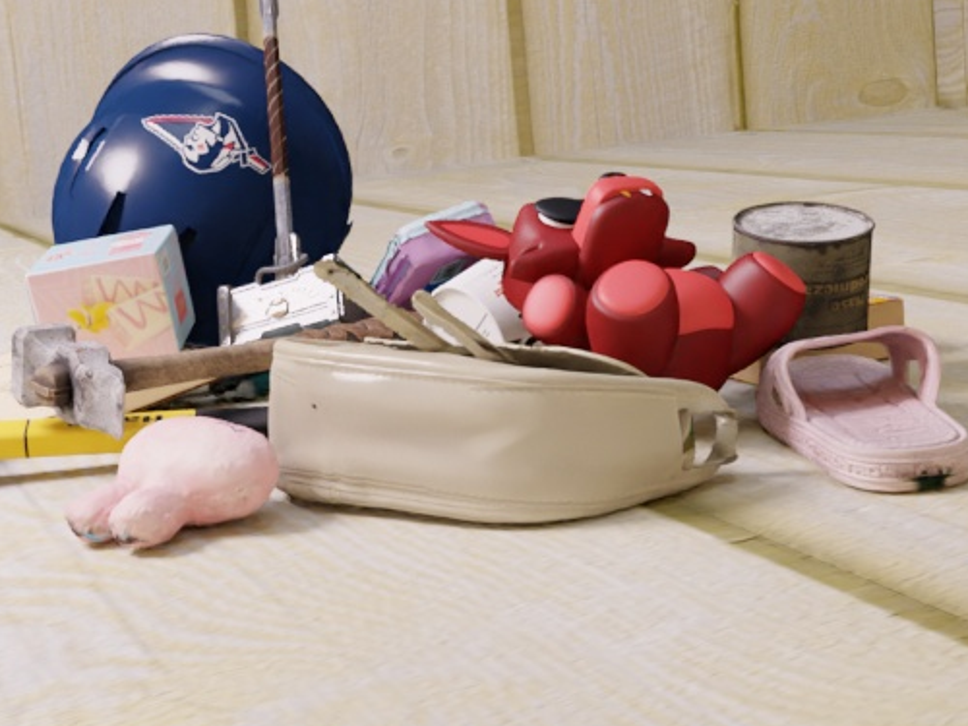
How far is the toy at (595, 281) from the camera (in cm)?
108.1
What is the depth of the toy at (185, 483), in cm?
94.0
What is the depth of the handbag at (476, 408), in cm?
97.1
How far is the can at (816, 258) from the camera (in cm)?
114.0
